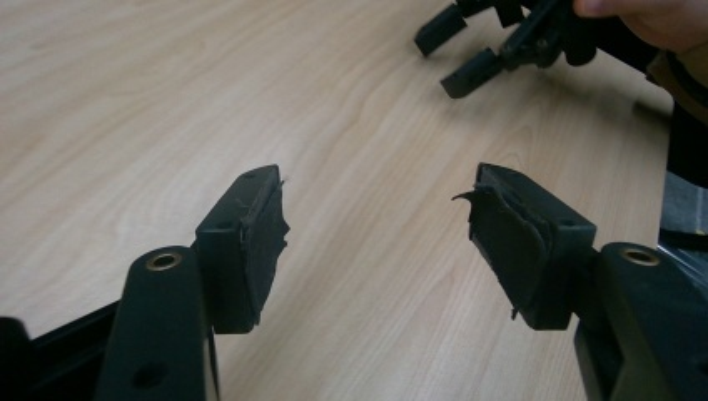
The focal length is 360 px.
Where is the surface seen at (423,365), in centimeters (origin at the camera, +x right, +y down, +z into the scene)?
(3.5, 8.4, 18.4)

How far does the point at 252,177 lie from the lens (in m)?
0.100

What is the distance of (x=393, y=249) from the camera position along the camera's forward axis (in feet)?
0.701

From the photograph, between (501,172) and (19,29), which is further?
(19,29)

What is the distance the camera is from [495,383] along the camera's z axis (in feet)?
0.614

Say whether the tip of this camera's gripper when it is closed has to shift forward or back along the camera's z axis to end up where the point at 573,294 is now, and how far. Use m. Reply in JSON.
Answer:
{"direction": "back", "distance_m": 0.029}

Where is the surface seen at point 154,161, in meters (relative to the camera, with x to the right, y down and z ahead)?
(-0.117, -0.023, 0.210)

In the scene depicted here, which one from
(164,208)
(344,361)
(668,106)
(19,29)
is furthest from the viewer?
(668,106)

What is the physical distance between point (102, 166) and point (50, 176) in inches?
0.95

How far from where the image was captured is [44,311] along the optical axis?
161mm

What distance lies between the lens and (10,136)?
0.655 ft

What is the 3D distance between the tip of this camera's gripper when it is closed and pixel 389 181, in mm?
133

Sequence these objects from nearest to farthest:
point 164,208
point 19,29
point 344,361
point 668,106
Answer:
1. point 344,361
2. point 164,208
3. point 19,29
4. point 668,106

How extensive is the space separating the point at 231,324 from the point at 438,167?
0.199 m

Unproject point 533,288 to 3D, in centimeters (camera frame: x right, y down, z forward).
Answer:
(4.0, 1.9, 8.0)

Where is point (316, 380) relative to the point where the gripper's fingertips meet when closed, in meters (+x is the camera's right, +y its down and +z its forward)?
(-0.023, 0.089, 0.062)

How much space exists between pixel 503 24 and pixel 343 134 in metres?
0.169

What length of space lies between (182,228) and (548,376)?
0.213 metres

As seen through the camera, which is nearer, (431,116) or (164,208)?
(164,208)

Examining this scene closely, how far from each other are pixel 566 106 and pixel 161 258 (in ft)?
1.178

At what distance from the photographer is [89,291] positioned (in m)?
0.168

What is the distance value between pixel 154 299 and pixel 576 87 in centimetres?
39.9

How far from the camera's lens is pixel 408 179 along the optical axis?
0.798 feet

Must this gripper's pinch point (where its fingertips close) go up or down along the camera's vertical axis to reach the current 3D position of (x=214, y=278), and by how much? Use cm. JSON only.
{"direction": "down", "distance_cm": 2.1}

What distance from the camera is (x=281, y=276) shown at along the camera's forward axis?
191mm

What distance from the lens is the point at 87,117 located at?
0.215 m
